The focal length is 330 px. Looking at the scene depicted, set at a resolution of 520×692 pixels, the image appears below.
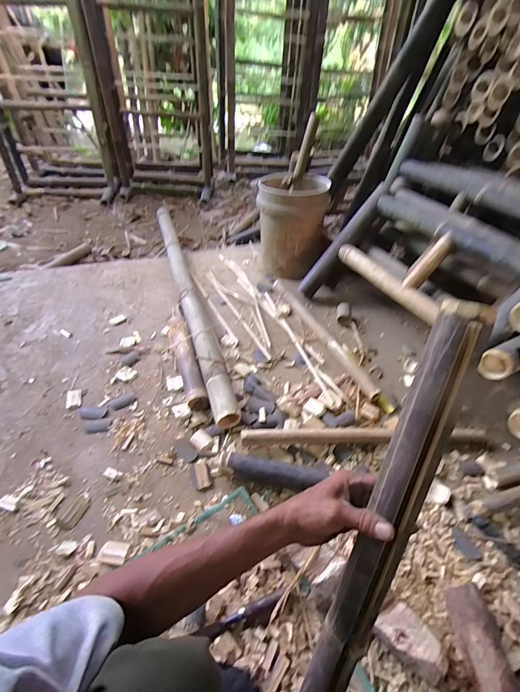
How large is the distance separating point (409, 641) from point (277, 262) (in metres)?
1.23

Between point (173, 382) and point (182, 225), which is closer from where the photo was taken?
point (173, 382)

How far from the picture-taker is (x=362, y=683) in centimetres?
54.4

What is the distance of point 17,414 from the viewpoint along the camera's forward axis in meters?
0.89

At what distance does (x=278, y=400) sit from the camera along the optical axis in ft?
3.12

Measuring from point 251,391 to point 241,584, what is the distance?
0.48 m

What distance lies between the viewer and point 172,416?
0.92 m

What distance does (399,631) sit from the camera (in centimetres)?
55.6

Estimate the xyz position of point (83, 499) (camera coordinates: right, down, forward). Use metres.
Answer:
(-0.391, 0.339, 0.736)

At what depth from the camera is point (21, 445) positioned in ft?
2.71

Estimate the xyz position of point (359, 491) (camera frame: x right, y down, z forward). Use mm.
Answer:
(129, 189, 431)

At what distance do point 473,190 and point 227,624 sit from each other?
134.8cm

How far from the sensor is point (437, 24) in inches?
48.11

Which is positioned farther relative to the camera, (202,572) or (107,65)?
(107,65)

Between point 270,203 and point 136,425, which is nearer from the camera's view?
point 136,425

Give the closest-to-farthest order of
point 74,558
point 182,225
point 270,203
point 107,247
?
1. point 74,558
2. point 270,203
3. point 107,247
4. point 182,225

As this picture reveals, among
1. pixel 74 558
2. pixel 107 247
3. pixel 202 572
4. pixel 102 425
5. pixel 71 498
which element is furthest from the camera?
pixel 107 247

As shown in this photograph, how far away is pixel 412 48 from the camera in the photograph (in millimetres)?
1293

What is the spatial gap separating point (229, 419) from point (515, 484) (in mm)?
696

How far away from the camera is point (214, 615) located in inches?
23.48

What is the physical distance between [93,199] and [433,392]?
2816mm

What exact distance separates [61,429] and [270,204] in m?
1.05

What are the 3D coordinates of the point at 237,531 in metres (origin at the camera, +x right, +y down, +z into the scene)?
(-0.027, 0.224, 0.400)
